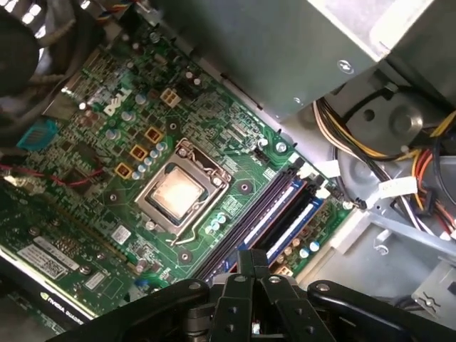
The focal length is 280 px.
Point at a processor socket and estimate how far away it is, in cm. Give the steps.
Location: (190, 183)
Opposite edges: (157, 224), (209, 157)
Apparent size = √((209 − 157)² + (224 − 157)²) = 85 px
Real size ≈ 6.8 cm
Distance from the camera = focal length × real size ÷ apparent size = 280 × 6.8 ÷ 85 = 22.4 cm
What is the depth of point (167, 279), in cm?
23.1
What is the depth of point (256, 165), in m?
0.227
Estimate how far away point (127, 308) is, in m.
0.090
